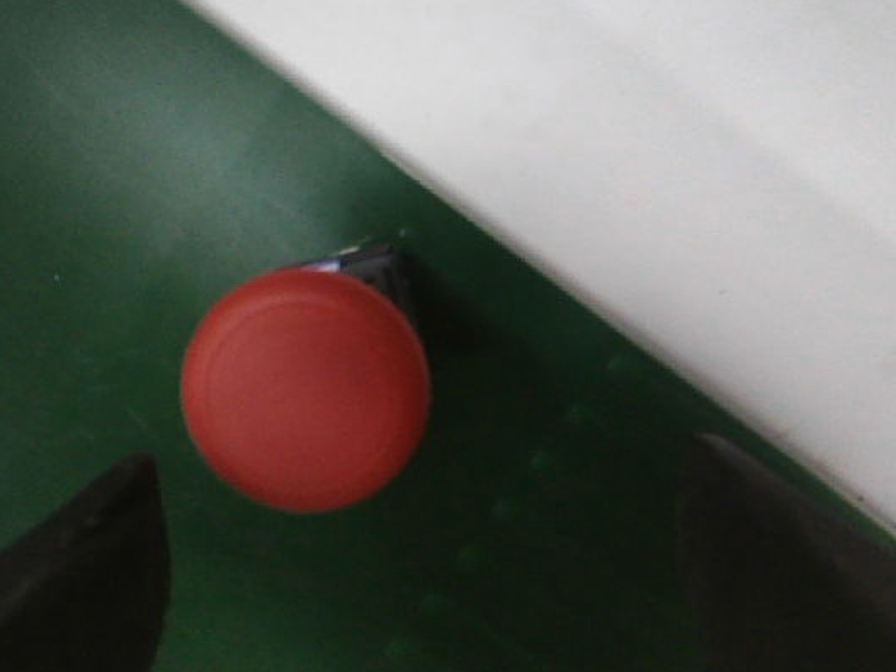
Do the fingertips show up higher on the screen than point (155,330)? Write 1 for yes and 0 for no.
0.

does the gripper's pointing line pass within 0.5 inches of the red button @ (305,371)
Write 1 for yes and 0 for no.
0

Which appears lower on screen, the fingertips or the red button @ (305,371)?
The fingertips are lower in the image.

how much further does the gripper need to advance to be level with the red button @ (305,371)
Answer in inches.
0.3 inches along the approach axis.

